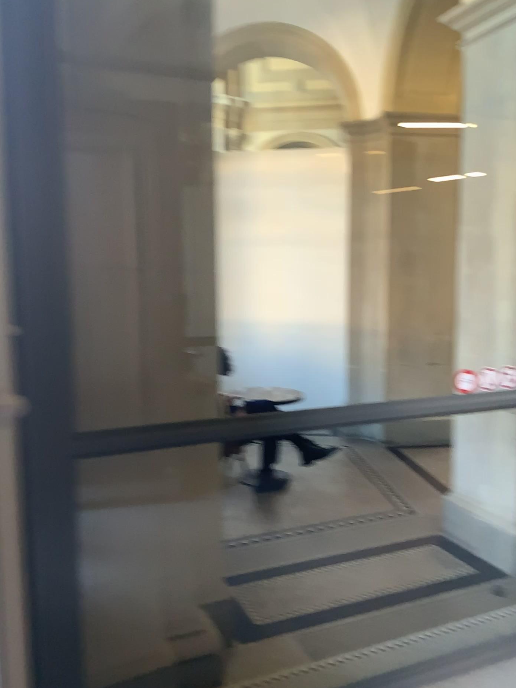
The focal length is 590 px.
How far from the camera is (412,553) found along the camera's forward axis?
141 inches

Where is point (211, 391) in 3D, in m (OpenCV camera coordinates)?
(-0.20, 0.21, 2.58)

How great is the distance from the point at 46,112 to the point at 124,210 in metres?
0.41

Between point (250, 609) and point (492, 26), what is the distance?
3.42 m

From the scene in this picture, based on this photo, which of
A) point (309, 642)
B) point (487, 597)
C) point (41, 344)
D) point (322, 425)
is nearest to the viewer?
point (41, 344)

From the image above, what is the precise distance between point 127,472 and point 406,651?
1541 millimetres

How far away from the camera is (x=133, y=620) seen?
218 cm

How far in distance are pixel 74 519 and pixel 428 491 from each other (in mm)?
3406

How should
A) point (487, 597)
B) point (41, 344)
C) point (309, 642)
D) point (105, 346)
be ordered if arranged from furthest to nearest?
1. point (487, 597)
2. point (309, 642)
3. point (105, 346)
4. point (41, 344)

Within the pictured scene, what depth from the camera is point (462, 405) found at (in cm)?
238

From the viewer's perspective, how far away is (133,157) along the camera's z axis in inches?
79.4

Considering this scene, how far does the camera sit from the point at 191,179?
2351 mm

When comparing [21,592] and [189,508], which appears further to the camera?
[189,508]

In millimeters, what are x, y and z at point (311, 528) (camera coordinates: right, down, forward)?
(357, 1224, 3941)

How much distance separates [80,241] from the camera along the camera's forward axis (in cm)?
194

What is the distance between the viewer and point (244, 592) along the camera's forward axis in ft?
10.3

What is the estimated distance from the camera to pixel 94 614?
2.07m

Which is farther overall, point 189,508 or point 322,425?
point 189,508

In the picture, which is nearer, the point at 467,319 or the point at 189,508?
the point at 189,508

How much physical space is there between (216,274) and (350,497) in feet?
8.45

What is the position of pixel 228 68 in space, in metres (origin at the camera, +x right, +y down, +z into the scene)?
(-0.13, -1.18, 2.52)

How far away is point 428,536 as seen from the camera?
382cm

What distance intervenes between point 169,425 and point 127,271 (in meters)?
0.55
